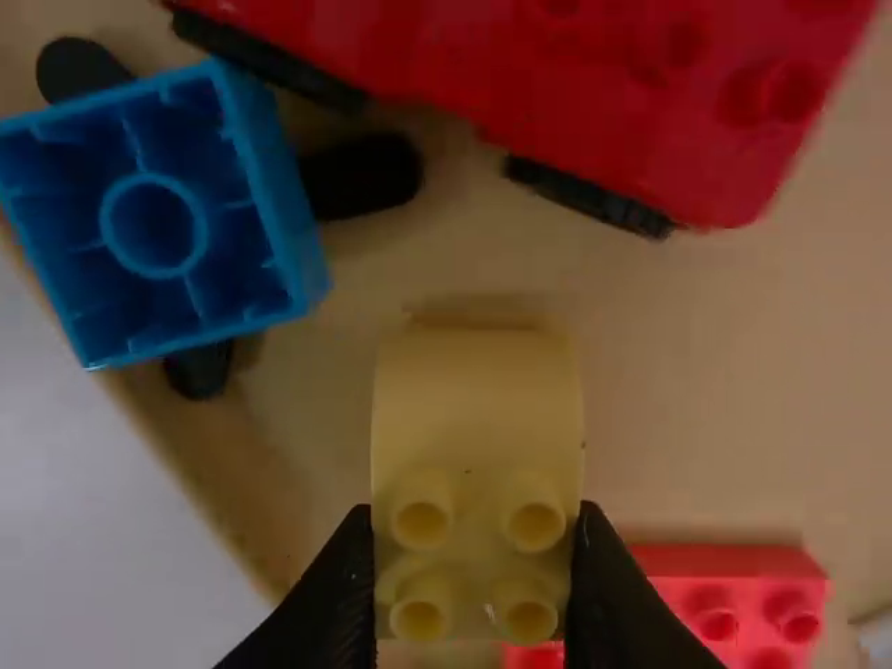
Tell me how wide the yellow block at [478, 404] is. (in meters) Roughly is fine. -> 0.03 m.
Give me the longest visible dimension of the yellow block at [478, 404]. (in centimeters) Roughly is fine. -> 6 cm.
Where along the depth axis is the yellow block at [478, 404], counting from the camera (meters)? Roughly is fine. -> 0.08 m.
